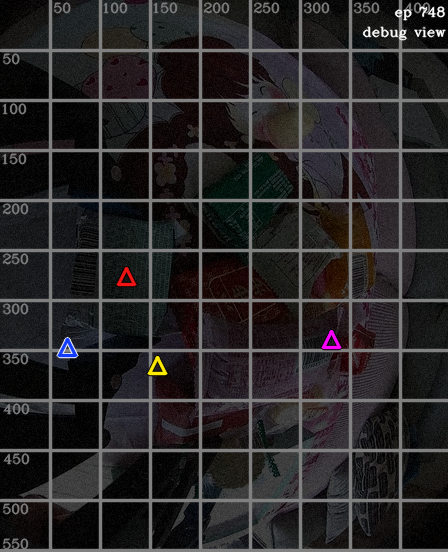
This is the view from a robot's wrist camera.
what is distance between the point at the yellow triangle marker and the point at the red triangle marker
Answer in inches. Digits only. 2.8
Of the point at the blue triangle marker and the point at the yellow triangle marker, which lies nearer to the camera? point at the blue triangle marker
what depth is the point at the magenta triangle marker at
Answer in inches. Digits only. 4.5
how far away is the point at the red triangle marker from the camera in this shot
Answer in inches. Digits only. 3.7
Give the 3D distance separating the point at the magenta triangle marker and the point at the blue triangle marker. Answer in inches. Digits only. 6.5
